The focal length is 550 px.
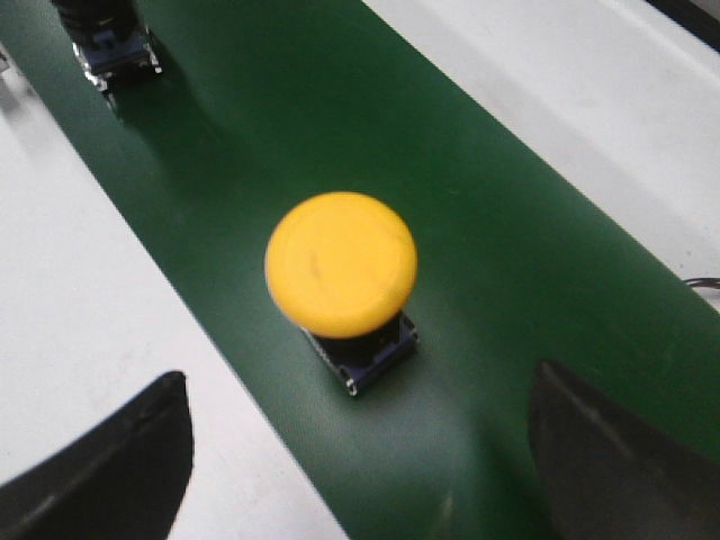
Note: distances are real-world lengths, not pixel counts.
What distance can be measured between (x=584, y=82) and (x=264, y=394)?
0.848 ft

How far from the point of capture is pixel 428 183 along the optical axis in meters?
0.23

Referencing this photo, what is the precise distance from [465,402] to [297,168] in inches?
4.55

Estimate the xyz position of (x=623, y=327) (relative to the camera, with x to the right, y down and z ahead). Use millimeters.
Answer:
(95, 25, 199)

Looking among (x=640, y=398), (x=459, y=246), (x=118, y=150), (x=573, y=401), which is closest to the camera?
(x=573, y=401)

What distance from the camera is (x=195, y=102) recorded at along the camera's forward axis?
0.25 m

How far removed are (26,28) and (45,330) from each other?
15.0 cm

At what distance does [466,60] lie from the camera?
1.109ft

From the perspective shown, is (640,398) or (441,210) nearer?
(640,398)

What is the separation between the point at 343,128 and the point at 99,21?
0.11 metres

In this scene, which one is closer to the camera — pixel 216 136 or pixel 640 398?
pixel 640 398

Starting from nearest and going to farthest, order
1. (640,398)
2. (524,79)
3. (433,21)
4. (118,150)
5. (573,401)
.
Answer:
1. (573,401)
2. (640,398)
3. (118,150)
4. (524,79)
5. (433,21)

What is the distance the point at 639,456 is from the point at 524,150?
171 mm

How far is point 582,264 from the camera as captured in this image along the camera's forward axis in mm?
208

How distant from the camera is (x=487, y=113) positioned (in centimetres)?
23.8

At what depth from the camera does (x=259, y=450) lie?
257 mm

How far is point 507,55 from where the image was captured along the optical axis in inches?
13.29

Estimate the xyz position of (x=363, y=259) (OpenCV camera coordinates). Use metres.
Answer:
(0.002, 0.001, 0.141)

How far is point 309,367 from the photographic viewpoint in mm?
200

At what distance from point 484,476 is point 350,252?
0.309ft

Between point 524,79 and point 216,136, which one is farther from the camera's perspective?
point 524,79

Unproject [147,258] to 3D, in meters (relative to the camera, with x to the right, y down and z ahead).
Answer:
(-0.112, 0.001, 0.298)

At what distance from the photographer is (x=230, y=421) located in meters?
0.26
